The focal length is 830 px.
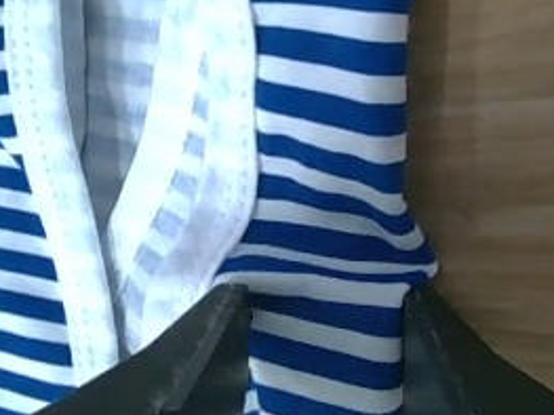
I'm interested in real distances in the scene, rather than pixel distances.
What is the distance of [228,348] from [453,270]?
0.143ft

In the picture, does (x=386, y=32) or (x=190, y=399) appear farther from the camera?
(x=386, y=32)

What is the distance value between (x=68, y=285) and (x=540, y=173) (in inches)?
4.30

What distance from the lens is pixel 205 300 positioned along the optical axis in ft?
0.428

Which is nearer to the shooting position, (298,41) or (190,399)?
(190,399)

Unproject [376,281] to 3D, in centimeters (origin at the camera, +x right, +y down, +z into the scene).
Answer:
(1.7, 1.3, 14.4)

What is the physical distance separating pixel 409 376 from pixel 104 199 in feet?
0.281

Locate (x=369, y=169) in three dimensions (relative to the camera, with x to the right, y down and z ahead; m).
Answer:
(0.016, -0.006, 0.139)

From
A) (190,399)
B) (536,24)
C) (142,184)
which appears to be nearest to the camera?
(190,399)

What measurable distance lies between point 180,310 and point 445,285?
0.184 ft

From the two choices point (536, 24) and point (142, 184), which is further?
point (142, 184)

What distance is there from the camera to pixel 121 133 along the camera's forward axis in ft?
0.609

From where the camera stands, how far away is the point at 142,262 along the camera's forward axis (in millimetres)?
179

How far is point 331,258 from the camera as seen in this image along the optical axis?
5.80 inches

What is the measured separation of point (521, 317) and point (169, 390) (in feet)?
0.228

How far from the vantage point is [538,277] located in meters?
0.134

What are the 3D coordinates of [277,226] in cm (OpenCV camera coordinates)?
(0.0, 0.3, 15.4)

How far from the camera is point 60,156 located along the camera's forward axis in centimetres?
18.1

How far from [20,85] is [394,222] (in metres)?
0.088

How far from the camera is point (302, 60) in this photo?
5.58 inches

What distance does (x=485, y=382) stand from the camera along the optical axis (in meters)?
0.094

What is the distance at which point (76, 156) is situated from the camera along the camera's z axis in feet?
0.595

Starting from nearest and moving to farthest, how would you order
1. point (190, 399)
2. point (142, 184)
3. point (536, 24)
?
point (190, 399) → point (536, 24) → point (142, 184)
